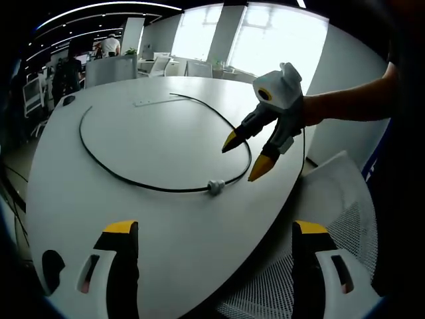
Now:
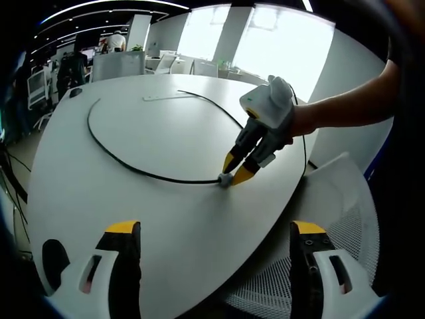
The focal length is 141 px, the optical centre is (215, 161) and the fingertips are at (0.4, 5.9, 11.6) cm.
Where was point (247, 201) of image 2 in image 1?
[239, 206]
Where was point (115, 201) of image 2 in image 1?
[107, 211]
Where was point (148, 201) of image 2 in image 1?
[139, 211]
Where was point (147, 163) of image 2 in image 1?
[137, 172]
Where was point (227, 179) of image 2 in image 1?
[216, 186]
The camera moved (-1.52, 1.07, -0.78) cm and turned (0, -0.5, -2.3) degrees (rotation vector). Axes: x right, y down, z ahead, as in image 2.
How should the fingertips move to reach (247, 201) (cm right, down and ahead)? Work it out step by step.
Same point in image 1: (239, 206)
Lens distortion: small
Corrected for the turn = (239, 206) rotated by (0, 0.5, 2.3) degrees = (238, 207)
Disparity in x = 238 − 247 = -9 px, too small to triangulate
Estimated depth ≈ 26.0 cm
Right of the camera ≈ 6.3 cm
Down from the camera ≈ 7.7 cm
From the fingertips = (right, down, depth) − fingertips = (6.3, 7.7, 26.0) − (0.4, 5.9, 11.6) = (5.9, 1.8, 14.4) cm
Is that point where the fingertips would close? no
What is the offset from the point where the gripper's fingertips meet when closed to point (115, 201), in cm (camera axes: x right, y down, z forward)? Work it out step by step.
Same point in image 1: (107, 211)
Lens distortion: too large to triangulate
Estimated depth ≈ 17.8 cm
Right of the camera ≈ -16.1 cm
Down from the camera ≈ 6.4 cm
From the fingertips = (right, down, depth) − fingertips = (-16.1, 6.4, 17.8) − (0.4, 5.9, 11.6) = (-16.5, 0.5, 6.2) cm
Is that point where the fingertips would close? no
